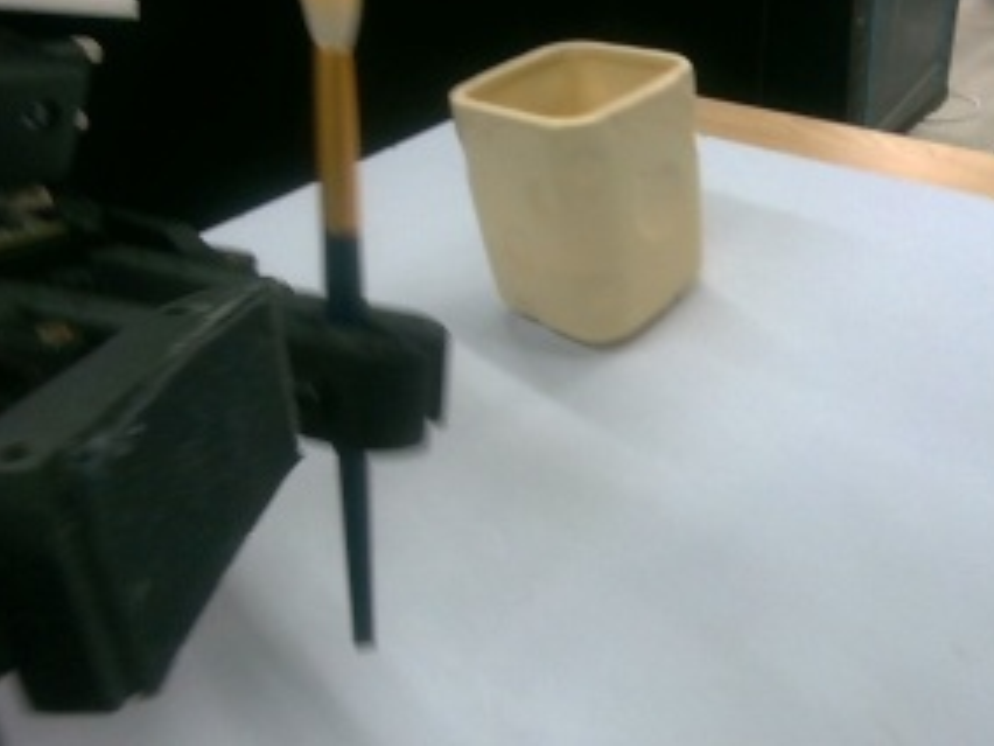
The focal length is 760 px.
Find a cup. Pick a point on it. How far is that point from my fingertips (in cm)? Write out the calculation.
Where the fingertips would meet: pixel (668, 369), depth: about 11.2 cm
Cup: pixel (554, 211), depth: about 30.4 cm
Ahead = object depth - fingertip depth = 30.4 - 11.2 = 19.2 cm
Right of the fingertips: about -3.0 cm
Down from the fingertips: about -5.2 cm
Total distance = sqrt(ahead^2 + right^2 + down^2) = sqrt(19.2^2 + (-3.0)^2 + (-5.2)^2) = 20.1 cm
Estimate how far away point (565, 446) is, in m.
0.303
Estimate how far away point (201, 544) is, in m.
0.069
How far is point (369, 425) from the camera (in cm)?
14.9
